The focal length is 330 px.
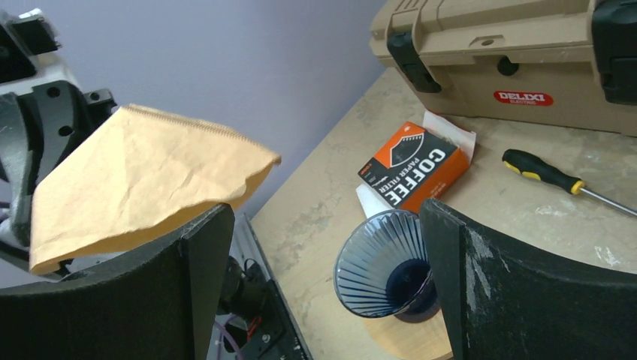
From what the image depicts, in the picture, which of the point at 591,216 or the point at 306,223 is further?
the point at 306,223

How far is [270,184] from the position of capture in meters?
0.845

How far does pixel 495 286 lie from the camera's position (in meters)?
0.079

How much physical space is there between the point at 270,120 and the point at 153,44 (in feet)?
0.926

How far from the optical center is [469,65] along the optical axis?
0.435 metres

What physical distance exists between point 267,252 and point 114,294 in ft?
2.194

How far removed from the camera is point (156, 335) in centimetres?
8.1

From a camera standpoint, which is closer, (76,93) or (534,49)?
(76,93)

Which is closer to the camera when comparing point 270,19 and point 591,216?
point 591,216

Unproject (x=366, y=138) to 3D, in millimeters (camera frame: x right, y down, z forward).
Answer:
(94, -102, 725)

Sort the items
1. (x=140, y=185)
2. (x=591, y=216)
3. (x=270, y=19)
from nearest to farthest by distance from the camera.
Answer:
(x=140, y=185), (x=591, y=216), (x=270, y=19)

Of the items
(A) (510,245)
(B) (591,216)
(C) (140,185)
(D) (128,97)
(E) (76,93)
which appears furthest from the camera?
(D) (128,97)

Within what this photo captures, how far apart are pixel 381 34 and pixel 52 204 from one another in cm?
47.7

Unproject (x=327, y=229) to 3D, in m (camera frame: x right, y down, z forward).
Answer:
(0.007, 0.088, 0.638)

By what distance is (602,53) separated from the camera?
0.935ft

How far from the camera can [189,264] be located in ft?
0.328

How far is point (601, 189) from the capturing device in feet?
1.232

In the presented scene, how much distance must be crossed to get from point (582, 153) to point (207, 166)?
46.4 cm

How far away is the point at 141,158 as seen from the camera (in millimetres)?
157

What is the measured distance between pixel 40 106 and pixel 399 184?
0.430 m

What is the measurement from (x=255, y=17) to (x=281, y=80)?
14.1 cm

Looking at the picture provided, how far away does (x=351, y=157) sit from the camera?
0.724 metres

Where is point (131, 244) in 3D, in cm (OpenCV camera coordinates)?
(-8.3, 2.6, 14.0)
